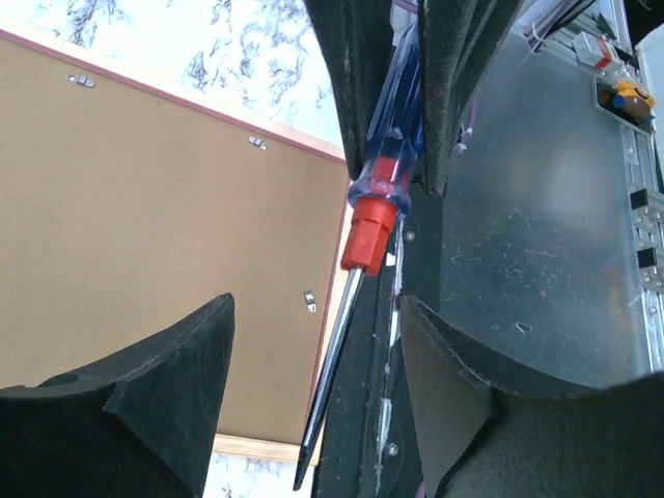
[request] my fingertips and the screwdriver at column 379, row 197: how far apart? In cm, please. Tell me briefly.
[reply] 4.7 cm in a straight line.
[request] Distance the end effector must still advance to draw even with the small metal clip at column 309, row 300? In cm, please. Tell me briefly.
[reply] Looks like 15.2 cm.
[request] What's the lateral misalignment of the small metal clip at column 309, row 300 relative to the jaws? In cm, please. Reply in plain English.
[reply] 2.0 cm to the left to line up with the small metal clip at column 309, row 300.
